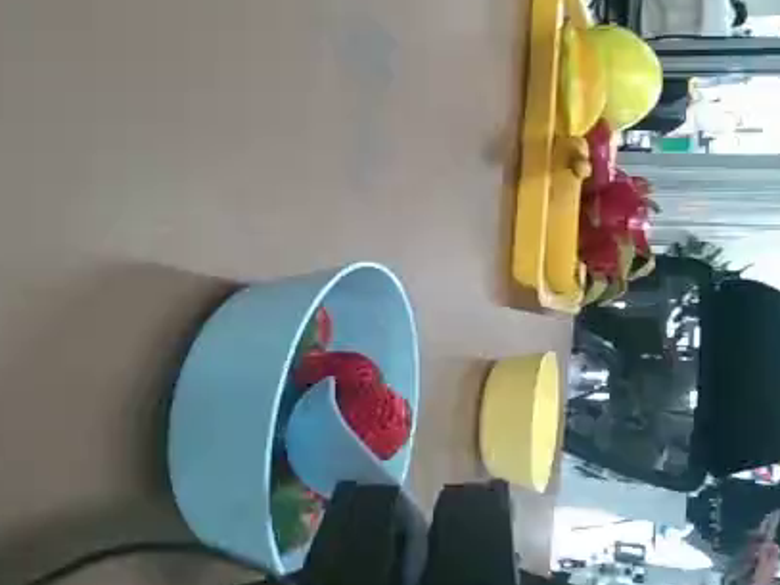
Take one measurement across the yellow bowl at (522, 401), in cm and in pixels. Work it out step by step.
Real span: about 10.0 cm
Edge pixels: (513, 481), (527, 355)
Span in the image = sqrt((527 - 513)^2 + (481 - 355)^2) = 127 px
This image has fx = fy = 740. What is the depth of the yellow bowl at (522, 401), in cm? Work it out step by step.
Depth = focal length * real span / span in the image = 740 * 10.0 / 127 = 58.3 cm
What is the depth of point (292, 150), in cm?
30.6
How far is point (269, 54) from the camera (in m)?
0.285
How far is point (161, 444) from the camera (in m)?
0.240
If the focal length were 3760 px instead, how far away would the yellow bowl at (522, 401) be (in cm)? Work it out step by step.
Depth = focal length * real span / span in the image = 3760 * 10.0 / 127 = 296.1 cm
